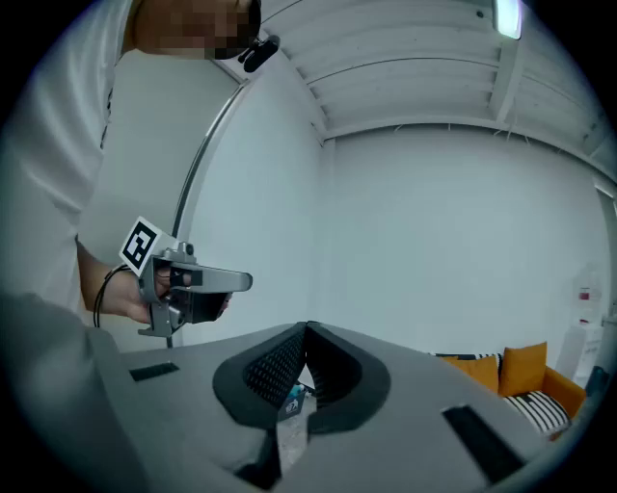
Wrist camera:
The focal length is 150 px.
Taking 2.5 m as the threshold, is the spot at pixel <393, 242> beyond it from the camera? No.
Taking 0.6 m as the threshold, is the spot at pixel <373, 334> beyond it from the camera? Yes.
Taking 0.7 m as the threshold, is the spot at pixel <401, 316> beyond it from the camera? Yes.
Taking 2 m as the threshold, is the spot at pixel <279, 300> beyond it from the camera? No.
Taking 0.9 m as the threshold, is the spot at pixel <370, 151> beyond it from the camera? Yes.
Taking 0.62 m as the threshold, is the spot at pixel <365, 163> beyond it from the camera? Yes.
